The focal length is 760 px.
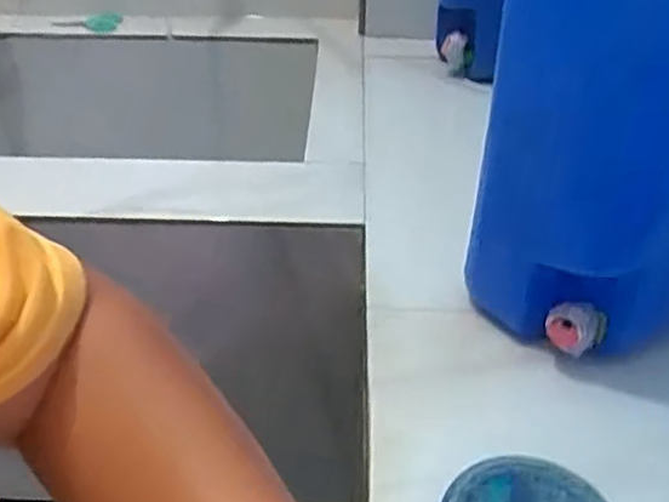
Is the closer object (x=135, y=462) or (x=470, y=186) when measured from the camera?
(x=135, y=462)

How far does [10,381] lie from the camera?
307mm

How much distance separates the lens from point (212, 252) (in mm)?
887

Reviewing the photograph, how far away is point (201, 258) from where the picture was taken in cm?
89.5

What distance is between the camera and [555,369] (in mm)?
667

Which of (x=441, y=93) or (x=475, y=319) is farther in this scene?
(x=441, y=93)

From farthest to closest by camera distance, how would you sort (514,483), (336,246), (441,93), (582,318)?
(441,93), (336,246), (582,318), (514,483)

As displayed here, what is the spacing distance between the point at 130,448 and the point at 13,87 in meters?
1.20

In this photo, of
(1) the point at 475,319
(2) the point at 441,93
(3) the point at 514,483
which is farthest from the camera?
(2) the point at 441,93

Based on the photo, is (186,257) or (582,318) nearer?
(582,318)

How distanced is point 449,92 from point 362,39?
183 millimetres

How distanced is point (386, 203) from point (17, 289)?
1088mm

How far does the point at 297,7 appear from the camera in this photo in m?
1.44

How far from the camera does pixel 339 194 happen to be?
90.2 cm

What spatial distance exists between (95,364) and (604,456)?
1.353 feet

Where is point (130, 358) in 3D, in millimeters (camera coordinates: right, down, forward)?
(-97, 51, 358)

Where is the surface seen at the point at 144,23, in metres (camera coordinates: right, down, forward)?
(-0.324, -0.386, 1.312)

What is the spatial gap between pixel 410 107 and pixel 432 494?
0.82 metres

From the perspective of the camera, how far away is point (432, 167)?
1.29 metres

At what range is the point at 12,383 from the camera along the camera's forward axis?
308mm

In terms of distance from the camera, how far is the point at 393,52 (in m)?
1.25

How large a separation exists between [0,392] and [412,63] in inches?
40.16

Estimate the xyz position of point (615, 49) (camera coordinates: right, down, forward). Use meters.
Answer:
(0.208, -0.149, 0.582)
